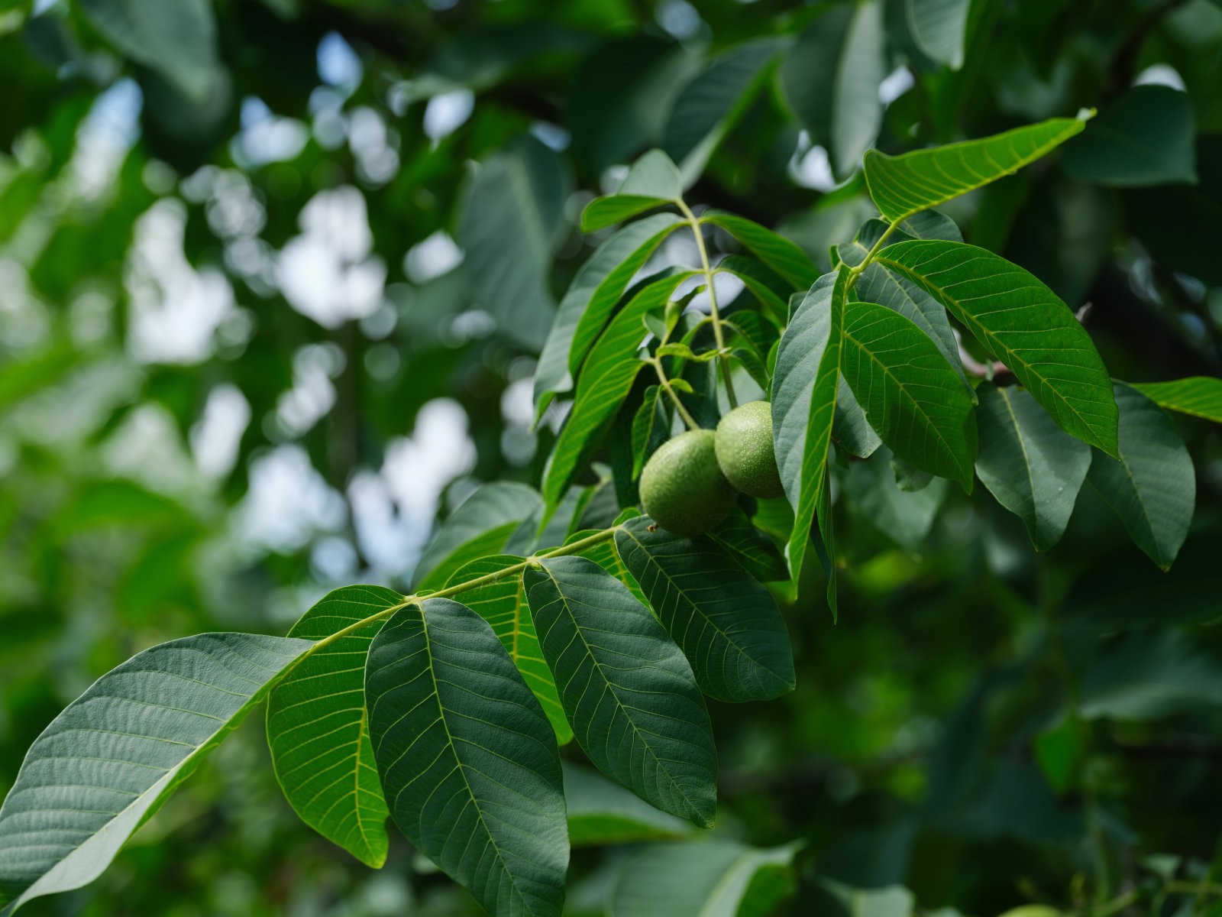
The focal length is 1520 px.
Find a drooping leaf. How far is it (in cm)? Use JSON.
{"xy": [810, 416], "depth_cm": 55.7}
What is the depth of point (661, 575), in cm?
65.7
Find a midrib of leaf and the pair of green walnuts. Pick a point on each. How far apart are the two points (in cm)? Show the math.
Midrib of leaf: at (611, 688), depth ≈ 62.1 cm
Pair of green walnuts: at (712, 471), depth ≈ 63.5 cm
Difference in the image plane ≈ 9.8 cm
Depth difference = 63.5 - 62.1 = 1.4 cm
Straight-line distance = √(difference in the image plane² + depth difference²) = √(9.8² + 1.4²) = 9.9 cm
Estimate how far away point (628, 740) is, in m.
0.615
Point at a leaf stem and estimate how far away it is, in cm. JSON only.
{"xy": [460, 590], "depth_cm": 65.1}
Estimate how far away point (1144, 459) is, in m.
0.683
